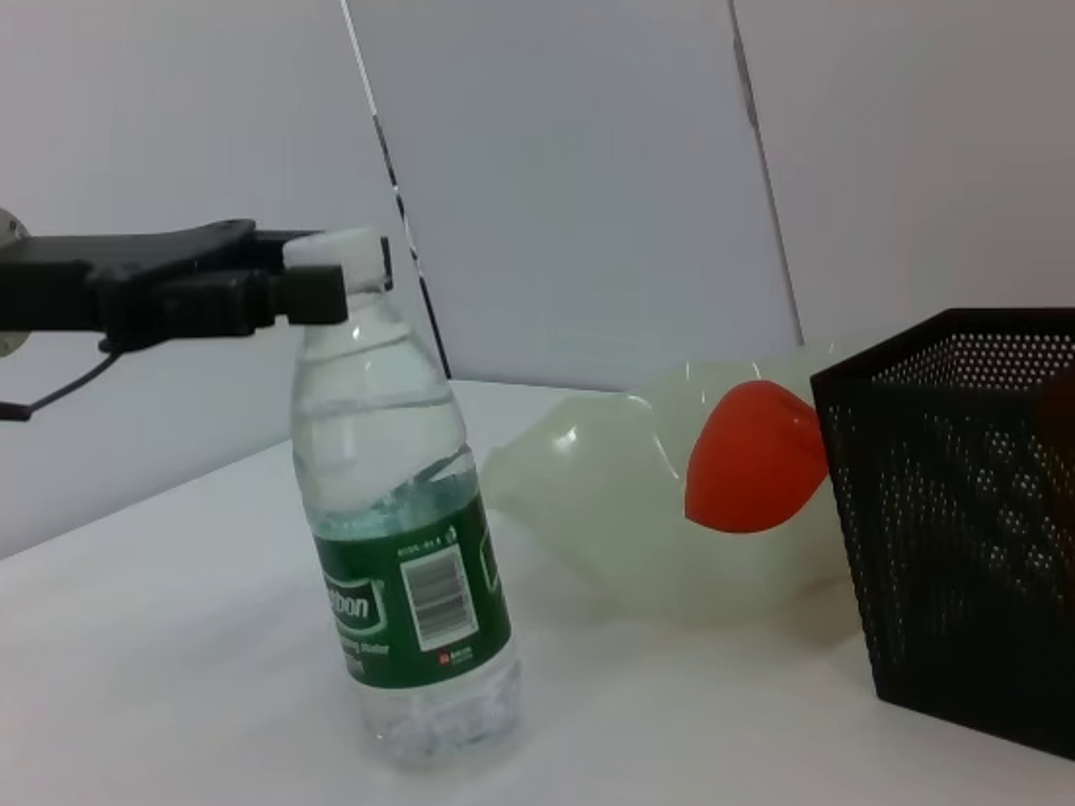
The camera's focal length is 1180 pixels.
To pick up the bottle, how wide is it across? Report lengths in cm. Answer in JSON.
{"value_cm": 5.8}
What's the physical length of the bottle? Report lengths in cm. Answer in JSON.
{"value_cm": 17.4}
